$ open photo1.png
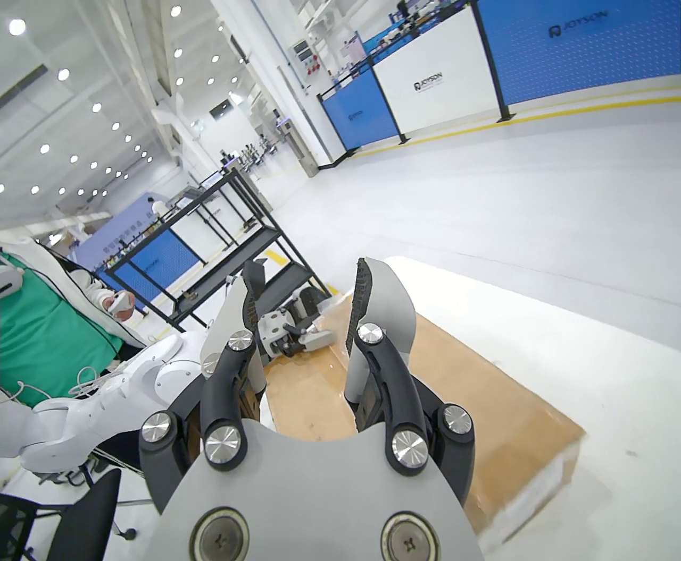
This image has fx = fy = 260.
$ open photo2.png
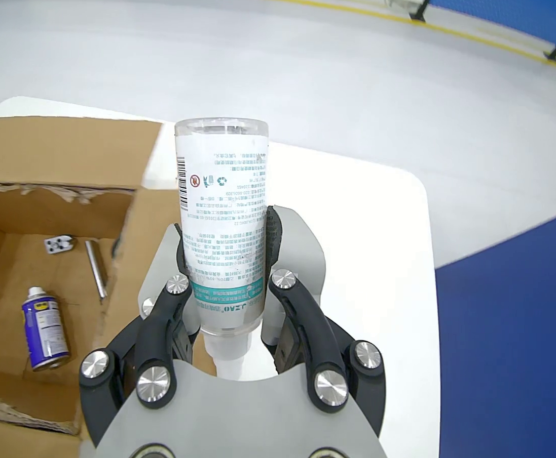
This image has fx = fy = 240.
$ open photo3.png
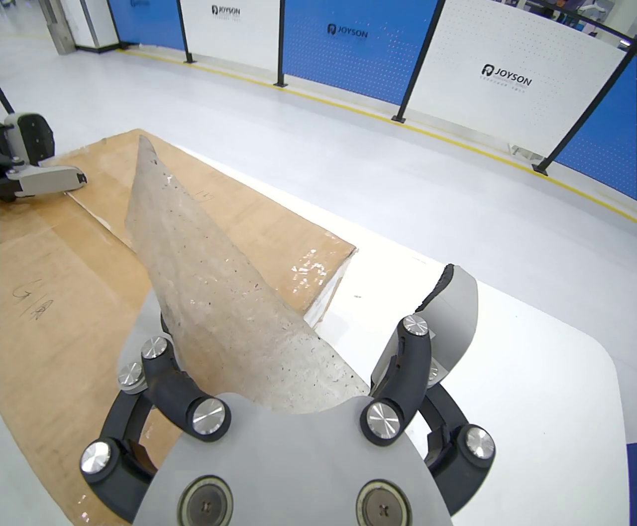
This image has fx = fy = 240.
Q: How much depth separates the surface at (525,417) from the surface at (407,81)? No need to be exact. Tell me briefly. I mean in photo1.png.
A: Something like 9 feet.
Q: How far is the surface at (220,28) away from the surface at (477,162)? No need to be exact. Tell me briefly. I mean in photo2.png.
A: ~7 feet
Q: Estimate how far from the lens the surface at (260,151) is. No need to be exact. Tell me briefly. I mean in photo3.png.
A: Depth: 6 feet.
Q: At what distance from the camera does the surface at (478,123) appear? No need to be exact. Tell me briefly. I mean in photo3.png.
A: Maybe 7 feet.
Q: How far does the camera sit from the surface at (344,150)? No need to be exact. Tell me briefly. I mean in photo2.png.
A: I'd estimate 5 feet.
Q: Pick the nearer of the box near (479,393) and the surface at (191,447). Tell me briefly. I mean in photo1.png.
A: The surface at (191,447) is nearer the lens.
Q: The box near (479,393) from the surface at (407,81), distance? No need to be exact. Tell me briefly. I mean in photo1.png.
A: approx 12 feet
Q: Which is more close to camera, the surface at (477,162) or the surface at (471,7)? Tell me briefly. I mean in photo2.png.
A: That's the surface at (477,162).
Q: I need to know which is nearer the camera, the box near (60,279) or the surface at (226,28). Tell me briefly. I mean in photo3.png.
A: The box near (60,279), I think.
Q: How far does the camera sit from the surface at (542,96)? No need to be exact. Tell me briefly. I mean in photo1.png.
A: It's 7 feet away.
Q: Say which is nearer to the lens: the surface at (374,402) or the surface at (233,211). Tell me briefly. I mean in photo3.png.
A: The surface at (374,402) is closer.
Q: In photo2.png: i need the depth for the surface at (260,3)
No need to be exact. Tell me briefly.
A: That's 7 feet.
